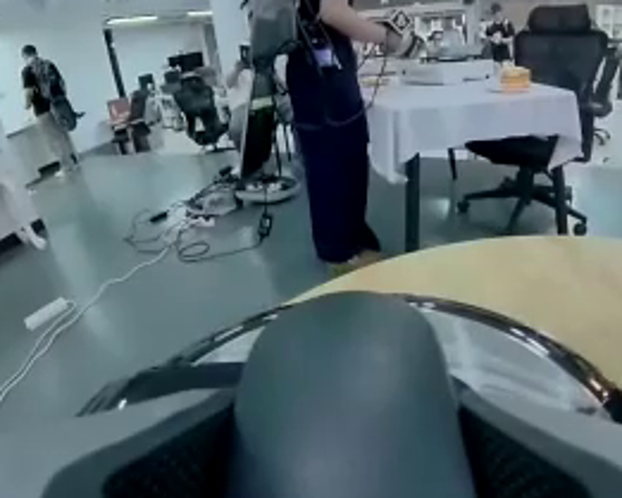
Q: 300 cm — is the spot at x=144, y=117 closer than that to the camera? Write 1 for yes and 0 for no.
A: 0
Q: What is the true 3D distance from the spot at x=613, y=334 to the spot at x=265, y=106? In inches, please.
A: 44.6 in.
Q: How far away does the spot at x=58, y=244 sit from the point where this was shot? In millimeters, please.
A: 2331 mm.
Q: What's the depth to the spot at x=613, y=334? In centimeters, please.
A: 19.9 cm.
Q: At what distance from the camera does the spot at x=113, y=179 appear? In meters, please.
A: 3.582 m.
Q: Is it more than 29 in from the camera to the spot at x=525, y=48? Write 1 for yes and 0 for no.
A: 1
